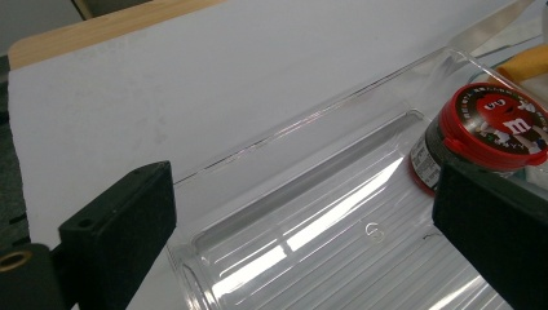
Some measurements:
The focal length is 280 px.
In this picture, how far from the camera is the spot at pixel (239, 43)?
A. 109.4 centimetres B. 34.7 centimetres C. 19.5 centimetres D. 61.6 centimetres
B. 34.7 centimetres
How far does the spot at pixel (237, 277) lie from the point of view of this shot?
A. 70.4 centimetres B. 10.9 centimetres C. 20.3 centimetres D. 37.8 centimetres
C. 20.3 centimetres
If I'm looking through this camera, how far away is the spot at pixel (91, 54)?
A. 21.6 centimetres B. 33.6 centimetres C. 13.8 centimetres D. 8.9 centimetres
B. 33.6 centimetres
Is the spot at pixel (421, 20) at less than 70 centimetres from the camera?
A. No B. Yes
B. Yes
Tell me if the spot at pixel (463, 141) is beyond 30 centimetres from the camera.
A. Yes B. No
B. No
